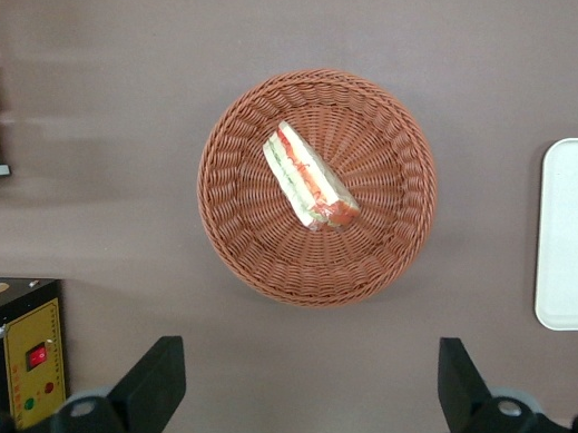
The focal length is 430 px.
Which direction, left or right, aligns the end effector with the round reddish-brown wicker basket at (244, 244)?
left
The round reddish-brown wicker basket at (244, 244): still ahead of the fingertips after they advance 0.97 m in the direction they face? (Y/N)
N
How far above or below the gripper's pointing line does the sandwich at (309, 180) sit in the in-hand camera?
up: 0.026 m
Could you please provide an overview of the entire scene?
The view looks down on a plain grey surface where a woven container holds a wrapped sandwich. A white item with rounded corners is partly visible at the right edge, and a black and yellow device with a red switch sits at the lower left. Two dark gripper fingers extend into the bottom of the frame.
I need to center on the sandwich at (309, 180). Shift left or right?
left
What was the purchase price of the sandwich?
The photo cannot show that.
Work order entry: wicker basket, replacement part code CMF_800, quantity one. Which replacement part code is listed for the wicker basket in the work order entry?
The listed replacement part code is CMF_800.
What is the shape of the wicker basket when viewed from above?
The wicker basket is round.
